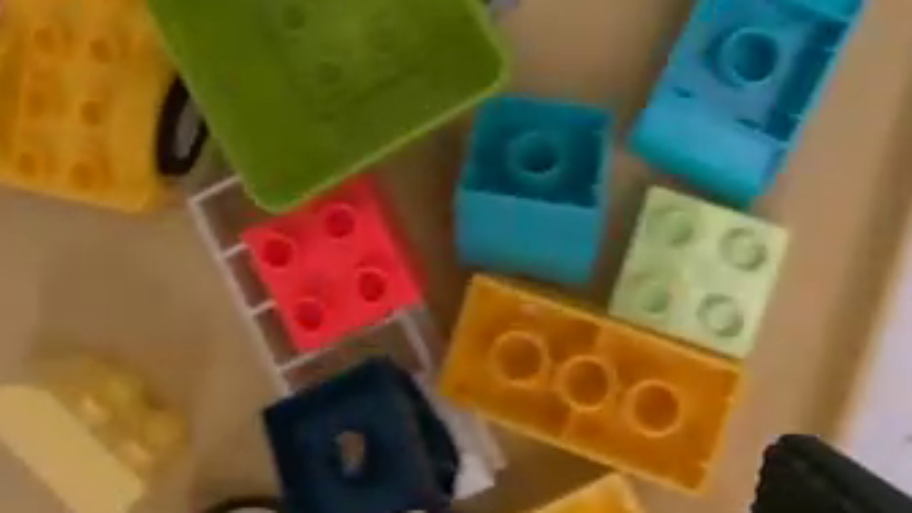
1. With fingers that open to 1 centimetre, is the orange brick at <595, 389> narrow enough for the gripper to close around it?
No
2. Relative position in the image: is the orange brick at <595, 389> right or left of the dark blue block at <359, 449>?
right
3. To bring the green open-topped block at <327, 25> to the orange brick at <595, 389>, should the robot move it toward the left or the right side of the image?
right
4. Moving the green open-topped block at <327, 25> toward the orange brick at <595, 389>: up or down, as seen in the picture?
down
5. Up or down: where is the green open-topped block at <327, 25> in the image relative to the dark blue block at <359, 449>?
up
